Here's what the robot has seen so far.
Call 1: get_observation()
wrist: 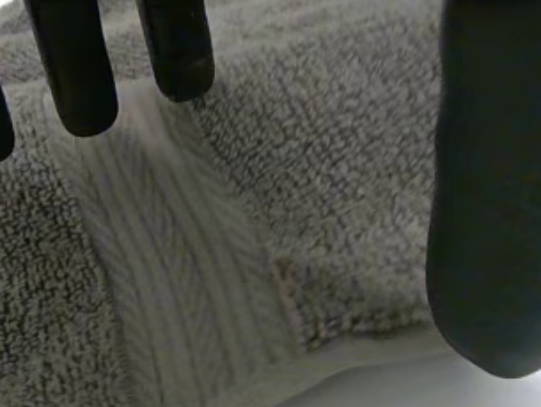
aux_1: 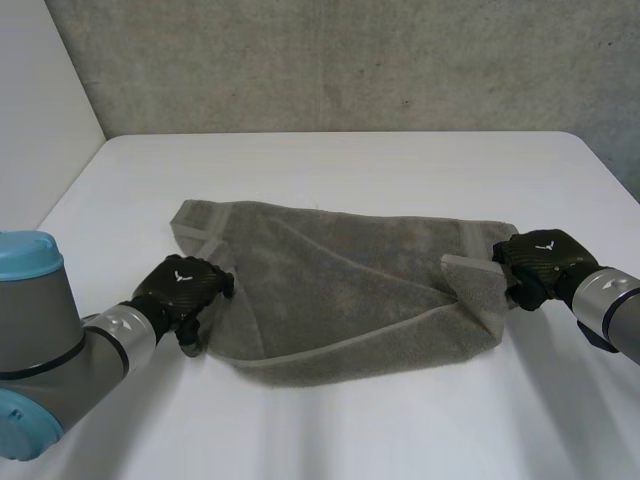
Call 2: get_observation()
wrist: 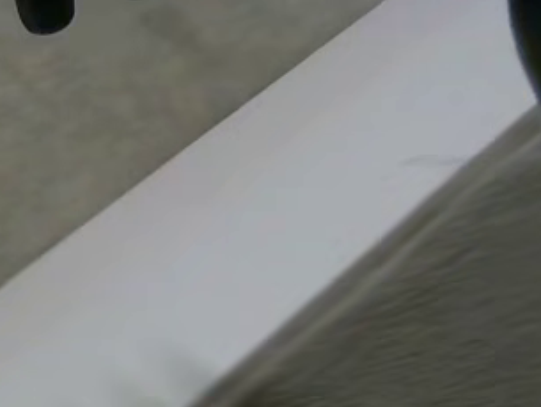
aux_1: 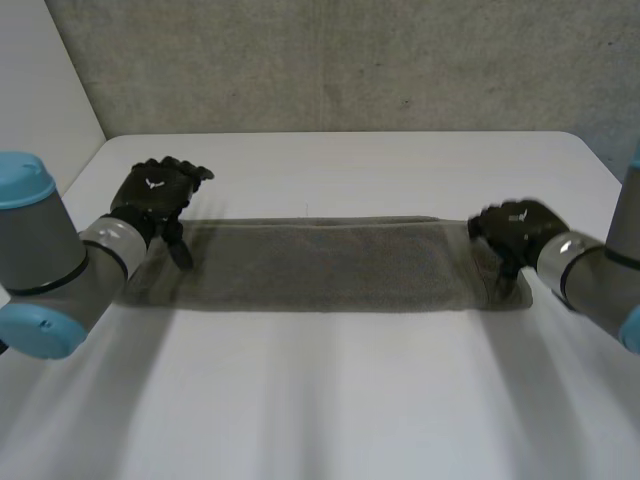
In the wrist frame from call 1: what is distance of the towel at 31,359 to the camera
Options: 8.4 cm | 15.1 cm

15.1 cm

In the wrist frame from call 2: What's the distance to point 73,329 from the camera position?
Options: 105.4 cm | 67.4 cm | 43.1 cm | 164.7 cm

43.1 cm

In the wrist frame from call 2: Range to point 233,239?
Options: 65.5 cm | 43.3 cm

43.3 cm

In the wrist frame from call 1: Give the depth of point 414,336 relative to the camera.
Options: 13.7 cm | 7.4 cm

13.7 cm

